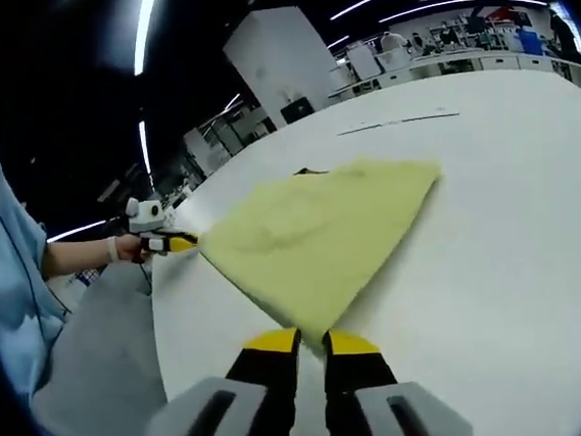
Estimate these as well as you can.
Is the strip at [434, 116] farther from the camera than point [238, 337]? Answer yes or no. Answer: yes
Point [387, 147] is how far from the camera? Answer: 299 millimetres
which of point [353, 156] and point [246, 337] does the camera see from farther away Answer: point [353, 156]
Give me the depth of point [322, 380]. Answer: 101 millimetres
